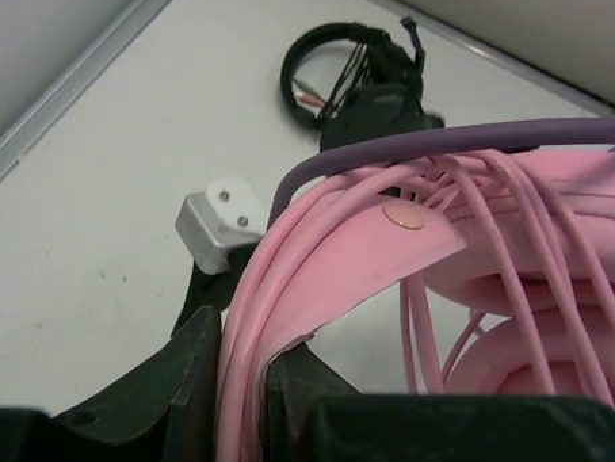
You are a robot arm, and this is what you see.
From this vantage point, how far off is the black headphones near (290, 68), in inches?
27.8 in
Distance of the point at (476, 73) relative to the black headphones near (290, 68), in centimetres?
26.4 cm
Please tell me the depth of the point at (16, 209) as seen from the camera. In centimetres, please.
61.6 cm
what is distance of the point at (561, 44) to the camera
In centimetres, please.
77.5 cm
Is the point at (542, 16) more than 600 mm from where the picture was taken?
yes
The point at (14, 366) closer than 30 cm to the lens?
no
